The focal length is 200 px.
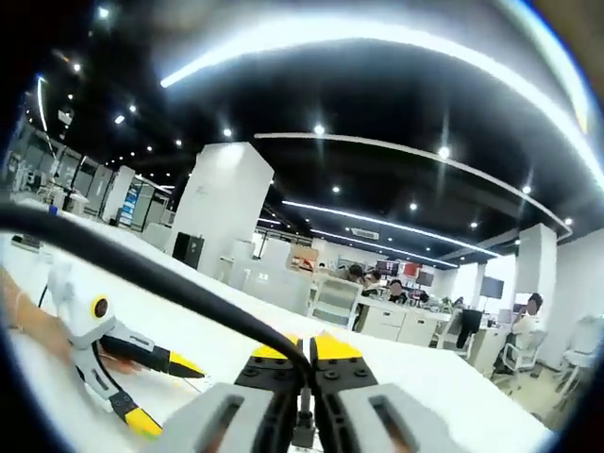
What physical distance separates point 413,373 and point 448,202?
3.778 m

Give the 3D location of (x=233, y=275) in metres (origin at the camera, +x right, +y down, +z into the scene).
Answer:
(-0.371, 0.188, 0.975)

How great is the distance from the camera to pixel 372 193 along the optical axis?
3.850 metres

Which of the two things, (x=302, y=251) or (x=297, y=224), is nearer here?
(x=302, y=251)

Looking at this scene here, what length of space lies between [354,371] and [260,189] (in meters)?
3.470

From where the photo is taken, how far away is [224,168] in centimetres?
265.9

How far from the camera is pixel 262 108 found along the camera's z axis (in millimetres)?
2323

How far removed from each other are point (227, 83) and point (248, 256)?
2.395 meters

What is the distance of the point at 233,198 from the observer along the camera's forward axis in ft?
9.059

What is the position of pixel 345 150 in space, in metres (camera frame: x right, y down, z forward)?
(0.637, -1.389, 2.872)

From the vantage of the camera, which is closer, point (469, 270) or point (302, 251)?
point (302, 251)

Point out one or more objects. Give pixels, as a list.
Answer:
- cable [159,277]

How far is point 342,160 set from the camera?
10.360 feet

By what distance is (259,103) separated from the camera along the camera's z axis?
7.353ft

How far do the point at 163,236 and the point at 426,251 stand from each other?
17.765 ft

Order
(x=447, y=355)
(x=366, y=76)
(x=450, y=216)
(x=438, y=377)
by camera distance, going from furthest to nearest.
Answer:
1. (x=450, y=216)
2. (x=366, y=76)
3. (x=447, y=355)
4. (x=438, y=377)

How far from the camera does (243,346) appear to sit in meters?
0.365

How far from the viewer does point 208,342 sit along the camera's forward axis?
0.326m
